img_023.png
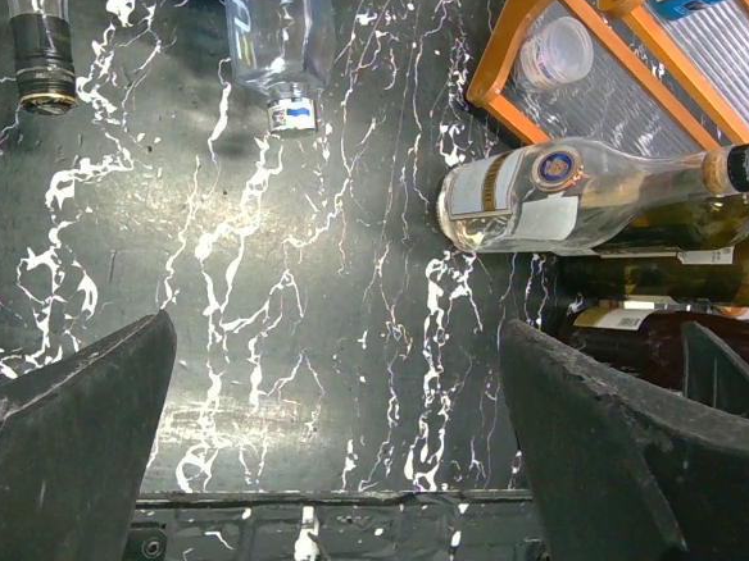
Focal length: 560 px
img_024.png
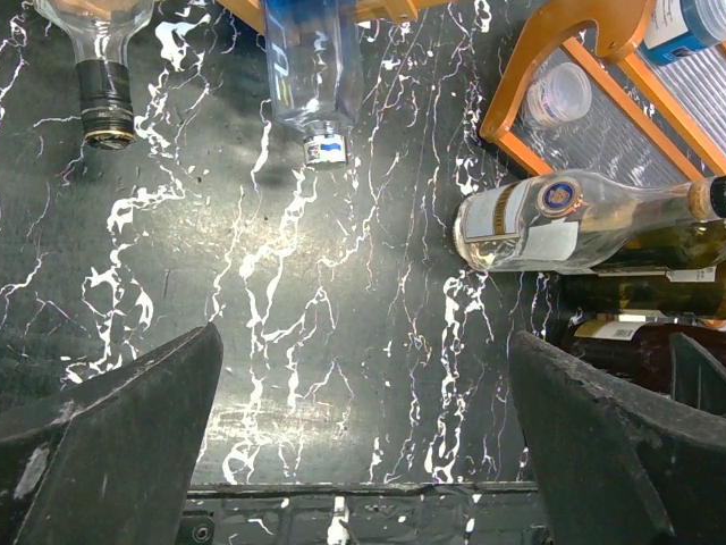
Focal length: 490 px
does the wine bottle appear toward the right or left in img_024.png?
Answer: right
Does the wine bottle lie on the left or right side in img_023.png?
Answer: right
